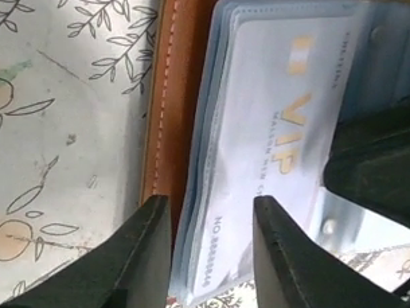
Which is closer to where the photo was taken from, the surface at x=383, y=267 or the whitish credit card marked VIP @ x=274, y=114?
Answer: Pretty sure it's the whitish credit card marked VIP @ x=274, y=114.
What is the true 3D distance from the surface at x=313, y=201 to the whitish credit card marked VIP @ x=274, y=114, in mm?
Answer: About 44mm.
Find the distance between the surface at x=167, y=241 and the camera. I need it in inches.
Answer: Looks like 5.5in.
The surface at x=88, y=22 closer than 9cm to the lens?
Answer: No.
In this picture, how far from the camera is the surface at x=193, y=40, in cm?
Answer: Its depth is about 15.3cm.
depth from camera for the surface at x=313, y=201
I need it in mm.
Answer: Looks like 200mm.
